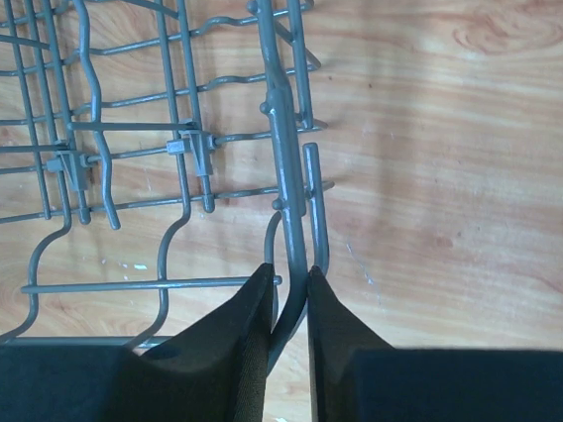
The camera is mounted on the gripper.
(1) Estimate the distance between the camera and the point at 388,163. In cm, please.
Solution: 21.1
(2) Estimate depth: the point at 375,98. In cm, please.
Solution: 20.9
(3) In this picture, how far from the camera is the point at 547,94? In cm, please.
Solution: 18.5
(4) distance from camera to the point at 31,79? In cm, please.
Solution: 27.2
